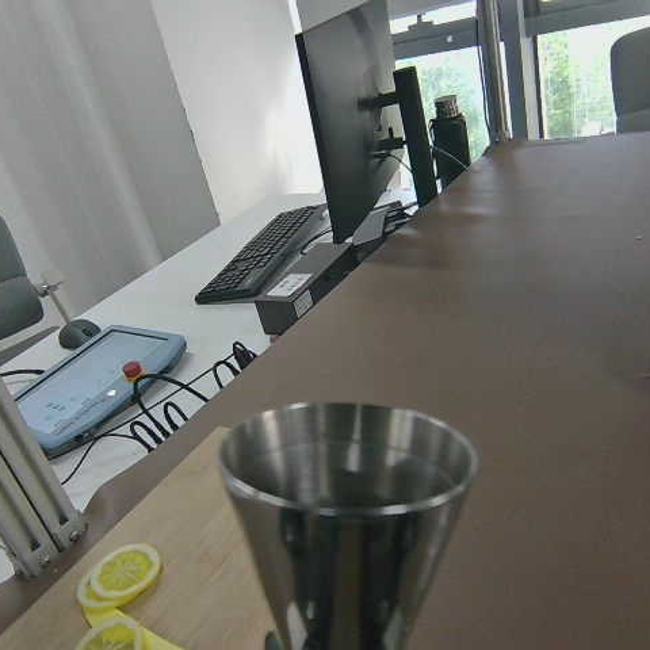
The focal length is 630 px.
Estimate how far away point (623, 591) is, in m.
0.419
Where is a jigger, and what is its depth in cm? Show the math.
Location: (373, 540)
Endpoints: (241, 526), (452, 526)
Size in the image = 452 − 241 = 211 px
True size ≈ 6.5 cm
Depth = focal length × true size / size in the image = 630 × 6.5 / 211 = 19.4 cm
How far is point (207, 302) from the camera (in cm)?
127.3
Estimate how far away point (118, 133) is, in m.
2.474
